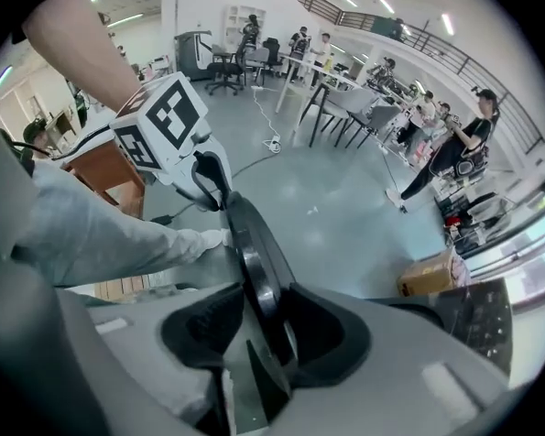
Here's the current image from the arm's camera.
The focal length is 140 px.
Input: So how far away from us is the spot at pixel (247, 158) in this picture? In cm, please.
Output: about 112.2 cm
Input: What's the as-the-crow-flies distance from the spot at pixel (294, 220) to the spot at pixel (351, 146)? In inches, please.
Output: about 64.6 in
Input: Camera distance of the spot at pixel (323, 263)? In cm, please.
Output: about 86.9 cm
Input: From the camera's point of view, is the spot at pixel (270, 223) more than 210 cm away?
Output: no
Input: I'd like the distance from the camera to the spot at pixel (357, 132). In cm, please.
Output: about 140.7 cm
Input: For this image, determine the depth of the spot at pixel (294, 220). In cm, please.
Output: about 96.0 cm
